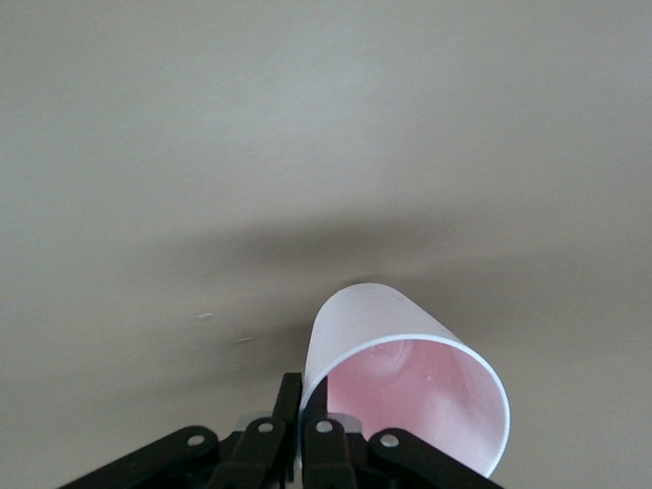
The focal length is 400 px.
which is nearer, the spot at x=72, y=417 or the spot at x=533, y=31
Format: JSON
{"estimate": "spot at x=533, y=31"}
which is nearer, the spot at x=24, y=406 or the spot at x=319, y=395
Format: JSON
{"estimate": "spot at x=319, y=395"}
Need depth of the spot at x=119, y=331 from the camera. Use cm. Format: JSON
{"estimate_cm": 25.9}
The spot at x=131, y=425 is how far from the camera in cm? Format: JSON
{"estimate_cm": 27.4}
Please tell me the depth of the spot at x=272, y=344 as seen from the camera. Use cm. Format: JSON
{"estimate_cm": 26.4}
